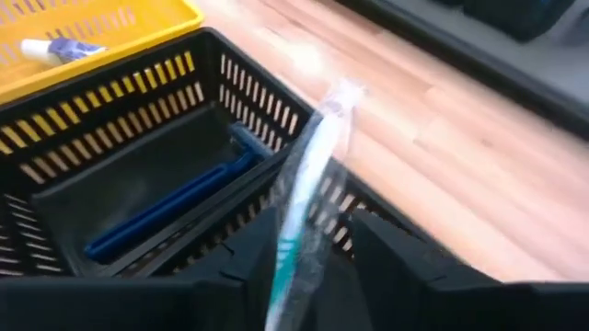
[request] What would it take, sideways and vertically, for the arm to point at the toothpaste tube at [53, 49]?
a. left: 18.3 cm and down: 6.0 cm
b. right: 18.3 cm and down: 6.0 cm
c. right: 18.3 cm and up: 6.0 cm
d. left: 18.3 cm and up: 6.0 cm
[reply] d.
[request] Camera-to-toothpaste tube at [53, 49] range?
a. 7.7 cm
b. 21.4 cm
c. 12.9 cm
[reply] b.
